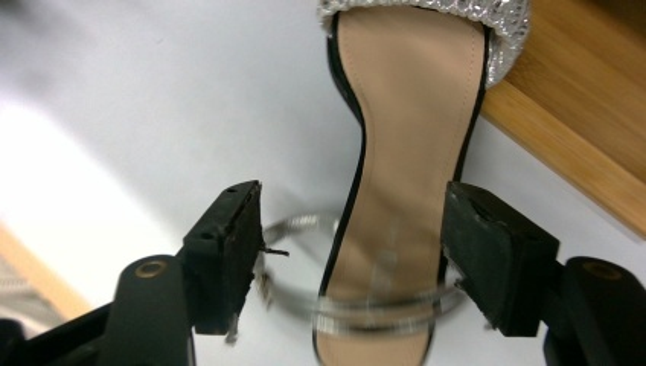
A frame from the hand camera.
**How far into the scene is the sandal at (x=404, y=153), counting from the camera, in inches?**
The camera is separated from the sandal at (x=404, y=153) by 7.1 in.

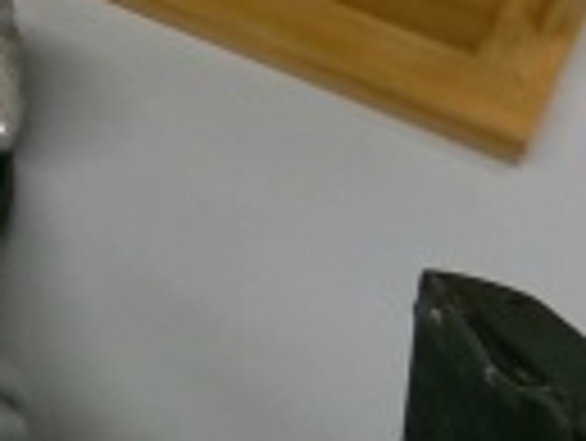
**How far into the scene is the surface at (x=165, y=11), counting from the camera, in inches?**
The camera is separated from the surface at (x=165, y=11) by 10.3 in.

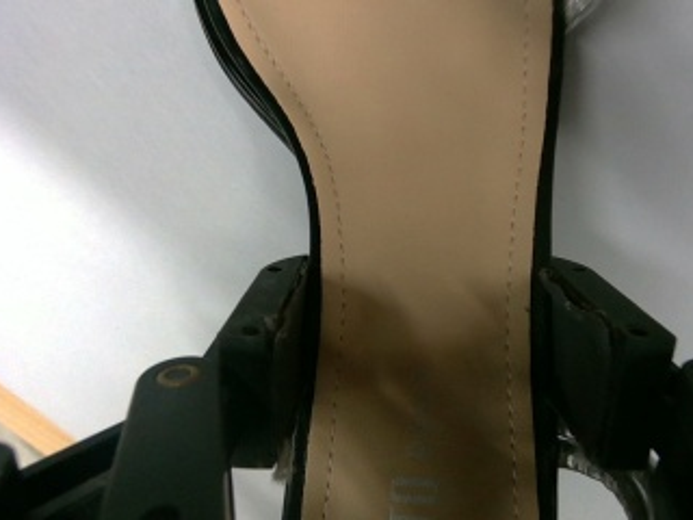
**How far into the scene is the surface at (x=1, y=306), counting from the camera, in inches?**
The camera is separated from the surface at (x=1, y=306) by 6.1 in.

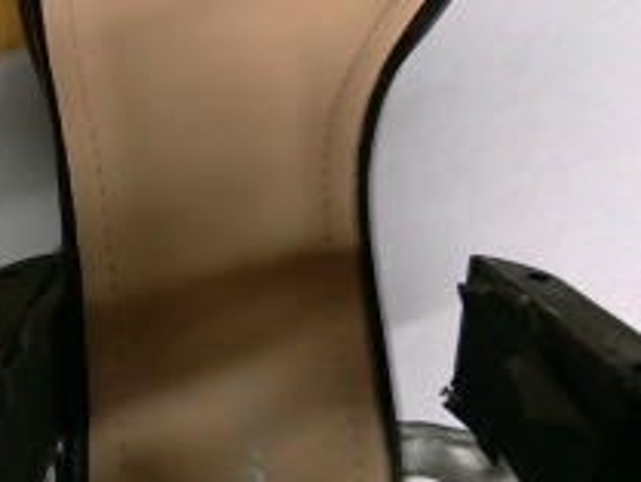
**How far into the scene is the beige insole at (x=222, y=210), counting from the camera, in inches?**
The camera is separated from the beige insole at (x=222, y=210) by 3.7 in.

